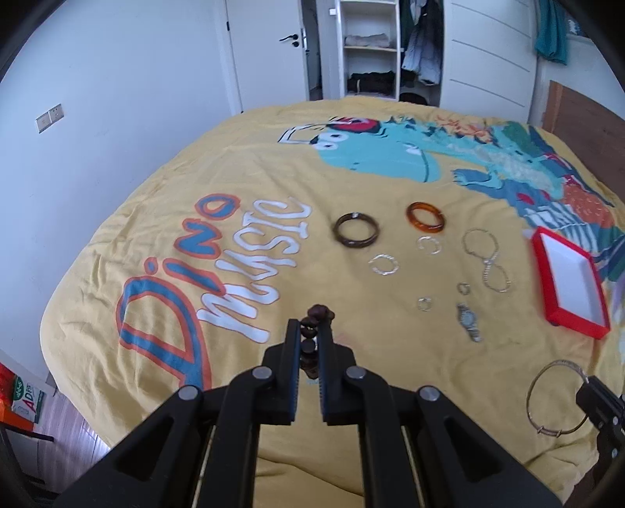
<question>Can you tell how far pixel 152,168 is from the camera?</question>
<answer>Roughly 131.3 cm</answer>
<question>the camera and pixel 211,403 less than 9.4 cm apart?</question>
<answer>Yes</answer>
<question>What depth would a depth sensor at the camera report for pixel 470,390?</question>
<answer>Roughly 20.7 cm</answer>
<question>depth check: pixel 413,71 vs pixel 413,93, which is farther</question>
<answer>Pixel 413,93</answer>
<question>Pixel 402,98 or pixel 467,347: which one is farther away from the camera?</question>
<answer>Pixel 402,98</answer>
